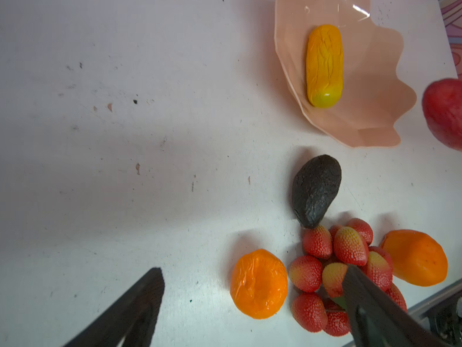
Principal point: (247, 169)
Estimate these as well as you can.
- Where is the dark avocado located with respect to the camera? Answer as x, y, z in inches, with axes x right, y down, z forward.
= (3.0, 0.8, 9.0)
